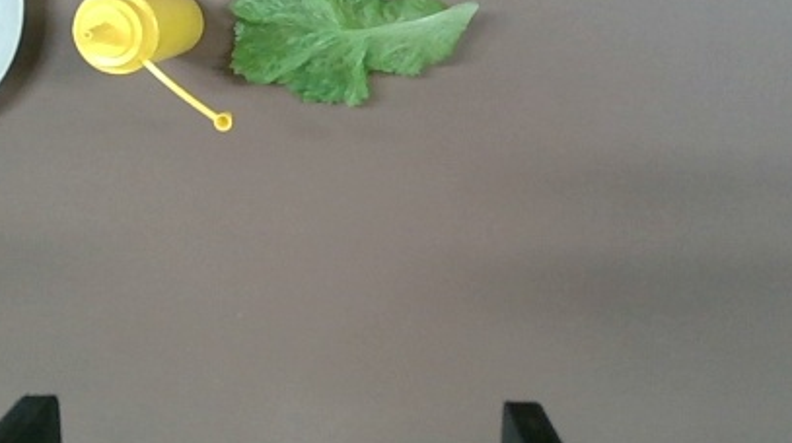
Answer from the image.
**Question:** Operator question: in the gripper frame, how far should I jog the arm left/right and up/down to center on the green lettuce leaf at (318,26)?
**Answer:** 0.1 cm to the right / 10.0 cm up

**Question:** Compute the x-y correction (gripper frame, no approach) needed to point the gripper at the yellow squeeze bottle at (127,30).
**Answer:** 9.9 cm to the left / 9.3 cm up

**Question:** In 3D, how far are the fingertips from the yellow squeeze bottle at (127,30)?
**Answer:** 28.5 cm

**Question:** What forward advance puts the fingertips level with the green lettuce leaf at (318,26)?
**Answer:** 37.7 cm

